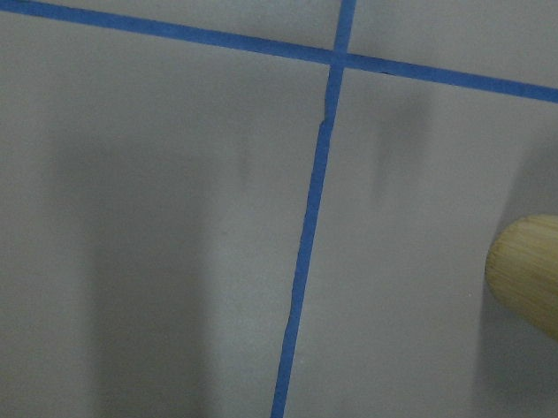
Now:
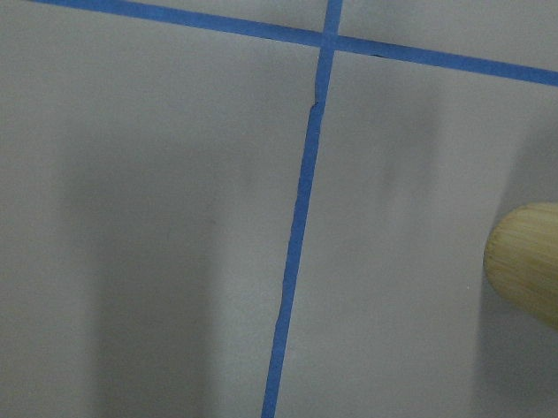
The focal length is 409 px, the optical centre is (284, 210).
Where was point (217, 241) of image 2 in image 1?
[228, 252]
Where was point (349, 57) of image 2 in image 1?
[358, 74]
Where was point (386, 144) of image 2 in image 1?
[392, 158]
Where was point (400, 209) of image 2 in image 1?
[405, 221]
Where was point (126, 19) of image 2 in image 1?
[141, 36]
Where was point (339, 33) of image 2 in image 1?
[348, 51]
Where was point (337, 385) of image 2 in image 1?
[343, 389]
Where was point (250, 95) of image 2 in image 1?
[262, 111]
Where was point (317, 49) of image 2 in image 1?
[327, 66]
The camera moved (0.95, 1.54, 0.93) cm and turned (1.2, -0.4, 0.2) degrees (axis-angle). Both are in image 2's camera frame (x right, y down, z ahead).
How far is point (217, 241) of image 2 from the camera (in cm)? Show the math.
In image 1: (228, 252)
Lens distortion: small
With the camera's turn undone = (228, 252) rotated by (-1.2, 0.4, -0.2) degrees = (231, 261)
Disparity in y = 261 - 241 = 20 px
Pixels from centre = 261 - 210 = 51 px
Depth = (focal length * move down - pixels from centre * move ahead) / disparity = (409 * 1.54 - 51 * 0.93) / 20 = (629.86 - 47.43) / 20 = 582.43 / 20 = 29.1 cm
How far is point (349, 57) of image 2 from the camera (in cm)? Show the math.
In image 1: (358, 74)
Lens distortion: small
With the camera's turn undone = (358, 74) rotated by (-1.2, 0.4, -0.2) degrees = (360, 83)
Disparity in y = 83 - 57 = 26 px
Pixels from centre = 83 - 210 = -127 px
Depth = (focal length * move down - pixels from centre * move ahead) / disparity = (409 * 1.54 - (-127) * 0.93) / 26 = (629.86 - (-118.11)) / 26 = 747.97 / 26 = 28.8 cm
